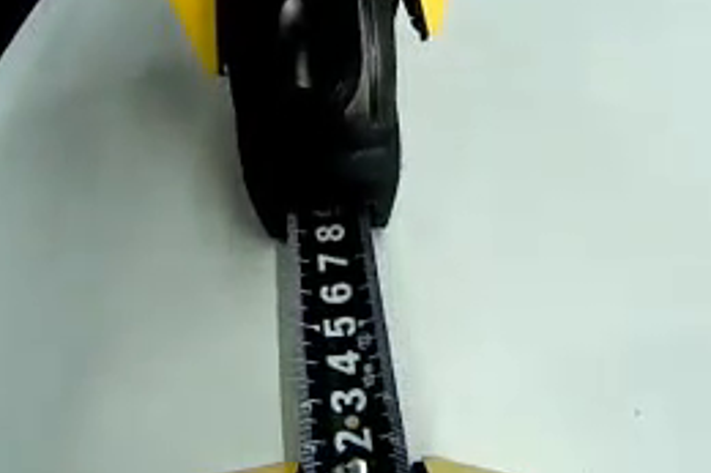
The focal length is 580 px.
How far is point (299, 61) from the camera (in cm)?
14.4
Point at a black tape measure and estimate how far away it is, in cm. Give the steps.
Location: (351, 411)
Edges: (299, 381), (391, 370)
Size in pixels = sqrt((391 - 299)^2 + (381 - 370)^2) = 93 px
True size ≈ 2.1 cm
Depth = focal length * true size / size in pixels = 580 * 2.1 / 93 = 13.1 cm
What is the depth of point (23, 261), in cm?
17.3
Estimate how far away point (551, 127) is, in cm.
20.4
